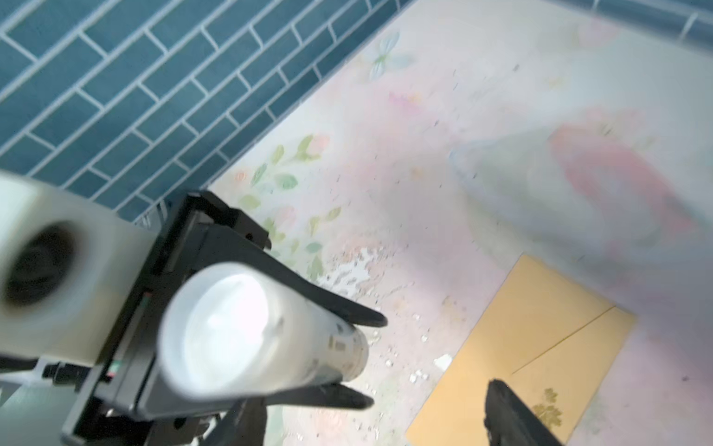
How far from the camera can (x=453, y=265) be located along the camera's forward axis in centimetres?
36.9

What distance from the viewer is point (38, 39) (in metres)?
0.421

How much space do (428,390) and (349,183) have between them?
11.09 inches

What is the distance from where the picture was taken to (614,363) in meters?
0.277

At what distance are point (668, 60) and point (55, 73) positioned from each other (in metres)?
0.799

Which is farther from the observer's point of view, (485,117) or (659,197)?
(485,117)

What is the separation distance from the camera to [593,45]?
41.5 cm

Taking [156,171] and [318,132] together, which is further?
[156,171]

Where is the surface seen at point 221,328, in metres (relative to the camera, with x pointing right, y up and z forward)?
(-0.030, -0.022, 0.072)

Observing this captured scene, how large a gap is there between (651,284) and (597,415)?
0.419 feet

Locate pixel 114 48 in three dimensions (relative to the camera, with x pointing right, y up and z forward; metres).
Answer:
(-0.345, 0.233, 0.464)

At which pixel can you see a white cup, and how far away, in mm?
[256,328], 70 mm

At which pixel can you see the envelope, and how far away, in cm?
[536, 338], 30.7 cm

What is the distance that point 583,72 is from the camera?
40.4 cm

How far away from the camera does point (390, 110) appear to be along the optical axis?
0.509 metres

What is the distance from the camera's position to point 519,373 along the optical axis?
11.82 inches

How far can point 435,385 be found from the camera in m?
0.327

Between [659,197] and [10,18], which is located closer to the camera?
[659,197]

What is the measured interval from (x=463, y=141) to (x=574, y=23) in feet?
0.774
